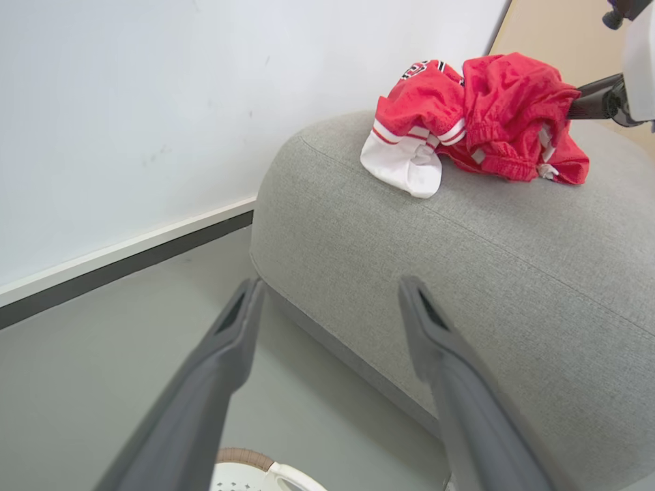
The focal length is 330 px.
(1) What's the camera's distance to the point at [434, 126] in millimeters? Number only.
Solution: 340
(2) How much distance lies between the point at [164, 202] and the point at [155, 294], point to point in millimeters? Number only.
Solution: 163
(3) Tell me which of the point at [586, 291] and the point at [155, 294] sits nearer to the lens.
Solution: point at [586, 291]
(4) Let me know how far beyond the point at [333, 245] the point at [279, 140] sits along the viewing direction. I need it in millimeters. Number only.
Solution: 338
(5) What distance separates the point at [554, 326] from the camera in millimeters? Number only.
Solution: 296
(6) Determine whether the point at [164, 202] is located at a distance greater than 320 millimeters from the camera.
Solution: Yep
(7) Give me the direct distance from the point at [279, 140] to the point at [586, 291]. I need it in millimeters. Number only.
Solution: 620
